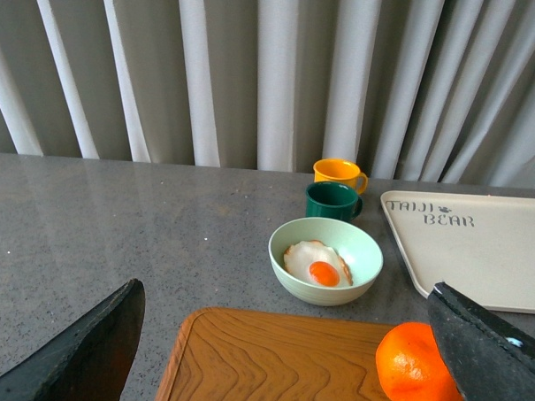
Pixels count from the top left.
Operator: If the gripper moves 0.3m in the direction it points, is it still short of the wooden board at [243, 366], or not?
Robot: no
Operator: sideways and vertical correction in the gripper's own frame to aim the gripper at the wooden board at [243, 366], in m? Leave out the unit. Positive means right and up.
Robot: (-0.016, -0.208)
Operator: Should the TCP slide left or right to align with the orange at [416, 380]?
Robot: right
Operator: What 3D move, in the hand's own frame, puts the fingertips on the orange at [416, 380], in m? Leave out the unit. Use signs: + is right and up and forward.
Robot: (0.114, -0.167, 0.089)
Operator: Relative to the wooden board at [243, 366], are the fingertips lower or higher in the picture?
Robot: higher
